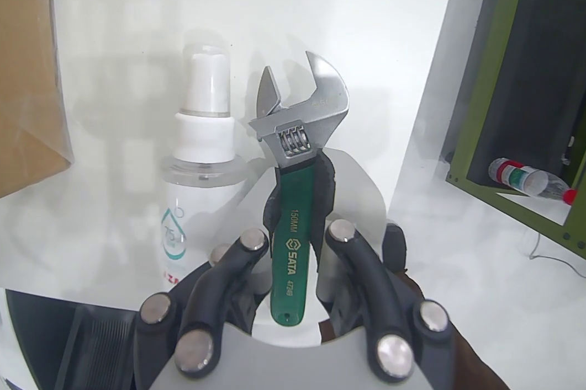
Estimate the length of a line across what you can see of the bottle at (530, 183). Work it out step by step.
Real size ~ 6.0 cm
Edge pixels: (527, 194), (536, 169)
Size in pixels = sqrt((536 - 527)**2 + (194 - 169)**2) = 27 px
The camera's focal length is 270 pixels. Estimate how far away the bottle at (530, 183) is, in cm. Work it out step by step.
Distance = focal length * real size / size in pixels = 270 * 6.0 / 27 = 60.0 cm
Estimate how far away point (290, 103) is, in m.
0.132
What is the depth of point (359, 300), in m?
0.072
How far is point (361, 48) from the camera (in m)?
0.127
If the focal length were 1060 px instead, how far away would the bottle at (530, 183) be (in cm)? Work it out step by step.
Distance = focal length * real size / size in pixels = 1060 * 6.0 / 27 = 235.6 cm
